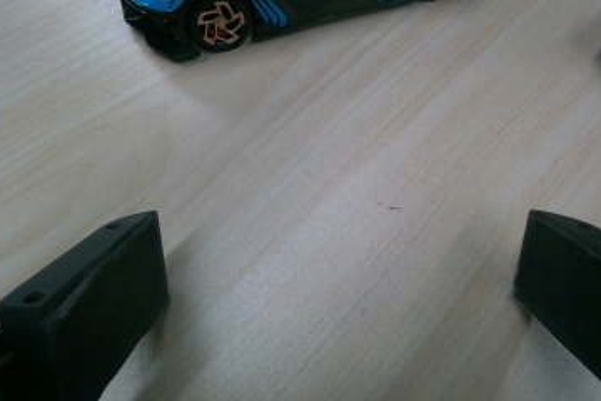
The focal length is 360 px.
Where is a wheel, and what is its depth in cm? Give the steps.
Position in the image: (219, 17)
Endpoints: (189, 25), (251, 25)
Size in the image = 251 − 189 = 62 px
Real size ≈ 2.2 cm
Distance from the camera = focal length × real size / size in the image = 360 × 2.2 / 62 = 12.8 cm
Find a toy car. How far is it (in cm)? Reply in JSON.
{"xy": [187, 27], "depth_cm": 12.8}
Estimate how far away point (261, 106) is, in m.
0.13
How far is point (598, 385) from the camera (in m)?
0.09
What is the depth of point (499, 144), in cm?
12.0
